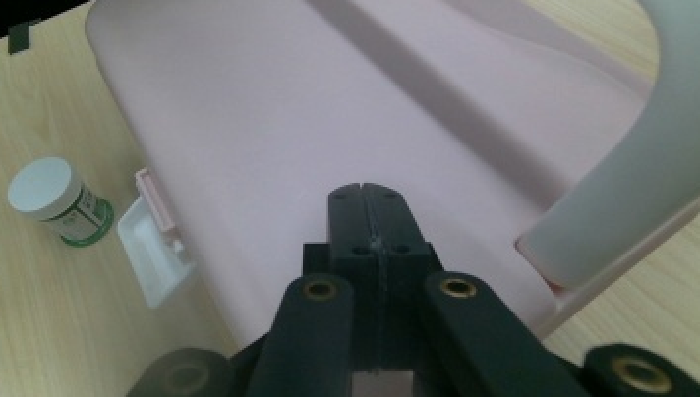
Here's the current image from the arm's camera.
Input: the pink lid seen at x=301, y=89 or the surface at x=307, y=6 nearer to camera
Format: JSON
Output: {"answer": "pink lid seen at x=301, y=89"}
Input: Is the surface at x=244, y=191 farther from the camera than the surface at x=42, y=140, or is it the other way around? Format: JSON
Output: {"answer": "surface at x=42, y=140"}
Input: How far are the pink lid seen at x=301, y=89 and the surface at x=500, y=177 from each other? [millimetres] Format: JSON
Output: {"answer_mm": 73}
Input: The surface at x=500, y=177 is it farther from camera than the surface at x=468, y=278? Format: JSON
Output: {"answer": true}
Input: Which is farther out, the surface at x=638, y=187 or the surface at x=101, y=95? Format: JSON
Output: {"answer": "surface at x=101, y=95"}
